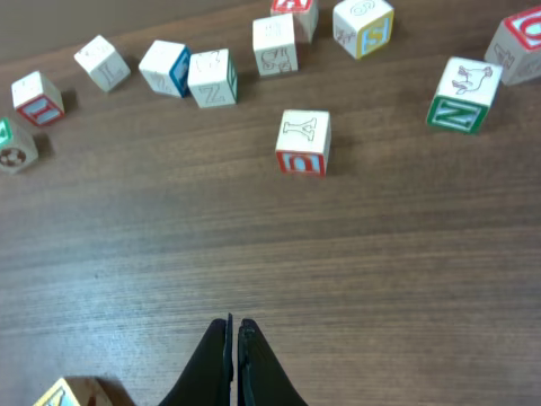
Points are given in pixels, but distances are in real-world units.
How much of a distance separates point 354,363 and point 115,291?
0.157 metres

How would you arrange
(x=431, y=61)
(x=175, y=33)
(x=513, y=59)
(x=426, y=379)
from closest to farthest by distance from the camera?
1. (x=426, y=379)
2. (x=513, y=59)
3. (x=431, y=61)
4. (x=175, y=33)

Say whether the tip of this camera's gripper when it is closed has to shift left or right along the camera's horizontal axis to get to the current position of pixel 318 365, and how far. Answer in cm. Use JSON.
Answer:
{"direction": "right", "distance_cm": 3.6}

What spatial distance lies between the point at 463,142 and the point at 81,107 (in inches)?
12.03

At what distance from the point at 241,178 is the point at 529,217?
0.564 feet

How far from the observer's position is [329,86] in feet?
0.910

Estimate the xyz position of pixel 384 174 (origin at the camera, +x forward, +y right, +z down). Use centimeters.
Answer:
(24.3, 7.3, -1.8)

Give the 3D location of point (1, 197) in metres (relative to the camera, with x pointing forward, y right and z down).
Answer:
(0.290, -0.230, -0.004)

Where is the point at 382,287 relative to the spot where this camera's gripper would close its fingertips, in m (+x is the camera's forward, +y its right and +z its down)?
(0.122, 0.073, 0.013)

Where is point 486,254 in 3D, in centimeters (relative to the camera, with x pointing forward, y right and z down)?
(21.5, 11.9, 2.9)

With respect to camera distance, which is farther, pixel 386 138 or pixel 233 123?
pixel 233 123

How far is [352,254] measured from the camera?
226 millimetres

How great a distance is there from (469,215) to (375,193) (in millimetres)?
53

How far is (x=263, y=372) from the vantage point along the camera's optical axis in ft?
0.215

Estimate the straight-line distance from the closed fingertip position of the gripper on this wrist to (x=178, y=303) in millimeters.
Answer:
148

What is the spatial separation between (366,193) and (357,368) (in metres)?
0.103

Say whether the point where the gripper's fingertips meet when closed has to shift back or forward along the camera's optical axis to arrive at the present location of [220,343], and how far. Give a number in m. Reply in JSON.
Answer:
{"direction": "back", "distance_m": 0.019}

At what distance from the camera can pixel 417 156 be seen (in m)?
0.244

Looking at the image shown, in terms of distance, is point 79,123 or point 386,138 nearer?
point 386,138

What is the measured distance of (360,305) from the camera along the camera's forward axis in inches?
8.42

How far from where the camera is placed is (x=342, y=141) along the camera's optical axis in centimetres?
25.8

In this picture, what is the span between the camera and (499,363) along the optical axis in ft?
0.636

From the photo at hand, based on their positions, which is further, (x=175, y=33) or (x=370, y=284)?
(x=175, y=33)

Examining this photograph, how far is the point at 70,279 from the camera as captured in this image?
0.816 ft

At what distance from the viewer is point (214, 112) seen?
0.938 feet

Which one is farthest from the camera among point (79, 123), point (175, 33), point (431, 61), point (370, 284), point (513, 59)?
point (175, 33)
